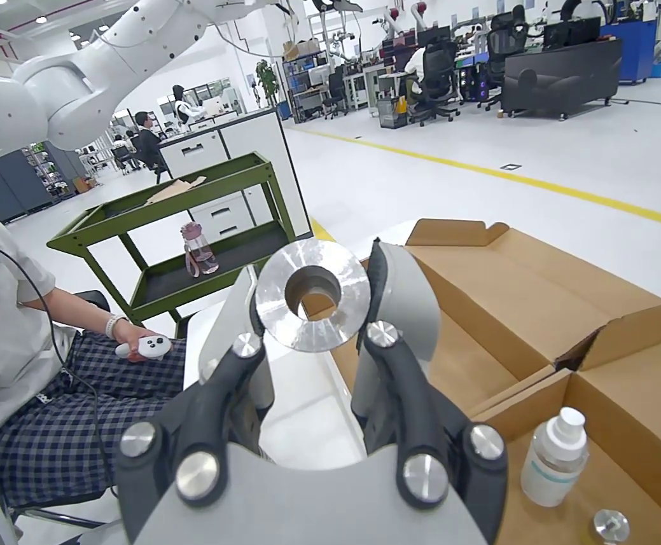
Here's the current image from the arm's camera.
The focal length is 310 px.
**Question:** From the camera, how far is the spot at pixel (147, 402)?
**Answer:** That's 0.609 m.

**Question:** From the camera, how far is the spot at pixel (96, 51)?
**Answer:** That's 0.417 m.

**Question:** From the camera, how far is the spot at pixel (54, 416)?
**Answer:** That's 0.542 m.

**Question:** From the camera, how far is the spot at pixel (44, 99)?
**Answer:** That's 0.389 m.

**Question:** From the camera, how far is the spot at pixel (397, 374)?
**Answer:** That's 0.079 m.

